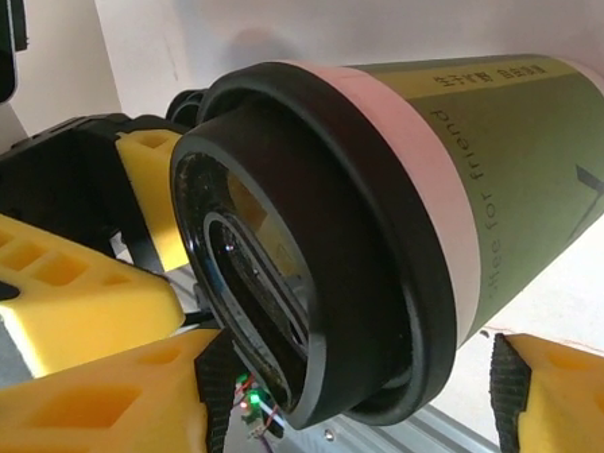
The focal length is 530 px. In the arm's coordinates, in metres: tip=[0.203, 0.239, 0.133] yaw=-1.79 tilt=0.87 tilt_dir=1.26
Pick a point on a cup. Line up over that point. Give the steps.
Cup: at (507, 169)
Where the gripper would land: (383, 344)
Gap right in the image ~ -0.005 m (measured parallel to the ground, though from here the point appears right of the landing spot)
Gap up in the image ~ 0.022 m
Image right, in the arm's axes = (cos(yaw), sin(yaw)) = (cos(-1.79), sin(-1.79)) = (-0.217, -0.976)
Image up, in the arm's axes = (-sin(yaw), cos(yaw)) = (0.976, -0.217)
Move = gap right * image right + gap up * image up = -0.005 * (-0.217, -0.976) + 0.022 * (0.976, -0.217) = (0.023, 0.000) m
Goal = tip + move = (0.203, 0.239) + (0.023, 0.000) = (0.226, 0.239) m
Length of the move = sqrt(0.023**2 + 0.000**2) = 0.023 m
Lined up to begin with (within 0.02 m)? 0.023 >= 0.02, so no
